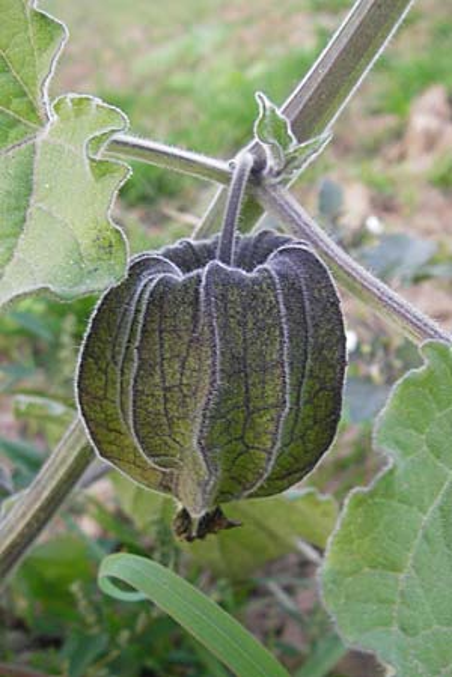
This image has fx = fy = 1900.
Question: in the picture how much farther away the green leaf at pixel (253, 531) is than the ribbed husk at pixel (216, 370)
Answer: Subtracting the depth of the ribbed husk at pixel (216, 370) from that of the green leaf at pixel (253, 531) gives 0.086 metres.

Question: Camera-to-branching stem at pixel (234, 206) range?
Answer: As far as I can tell, the branching stem at pixel (234, 206) is 0.224 metres from the camera.

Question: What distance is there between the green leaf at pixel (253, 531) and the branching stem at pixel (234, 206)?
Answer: The distance of the green leaf at pixel (253, 531) from the branching stem at pixel (234, 206) is about 0.088 metres.

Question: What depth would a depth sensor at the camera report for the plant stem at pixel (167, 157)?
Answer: In this image, the depth of the plant stem at pixel (167, 157) is roughly 0.223 metres.

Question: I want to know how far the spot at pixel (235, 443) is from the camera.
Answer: Looking through the camera, the spot at pixel (235, 443) is about 0.219 metres away.

